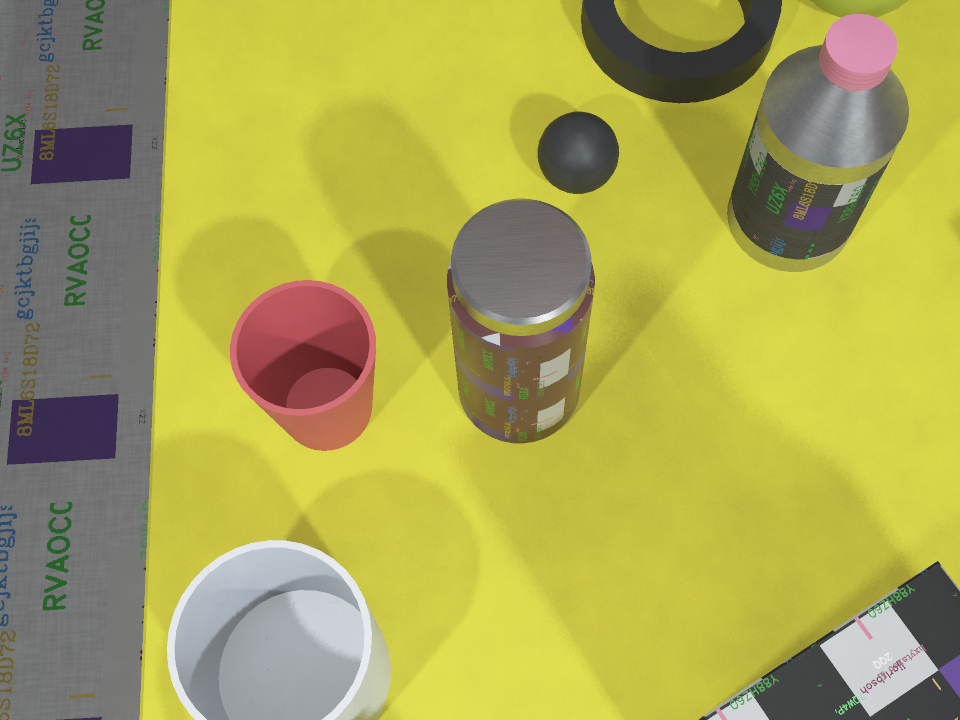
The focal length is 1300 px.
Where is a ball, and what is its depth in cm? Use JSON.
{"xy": [578, 152], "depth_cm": 66.1}
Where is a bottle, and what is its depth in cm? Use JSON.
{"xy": [819, 146], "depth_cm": 57.4}
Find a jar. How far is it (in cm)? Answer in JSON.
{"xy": [520, 317], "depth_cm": 50.8}
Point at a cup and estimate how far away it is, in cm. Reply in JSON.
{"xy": [308, 361], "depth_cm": 64.9}
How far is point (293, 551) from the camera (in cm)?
54.1
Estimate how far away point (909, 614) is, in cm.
43.8
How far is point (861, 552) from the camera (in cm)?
62.1
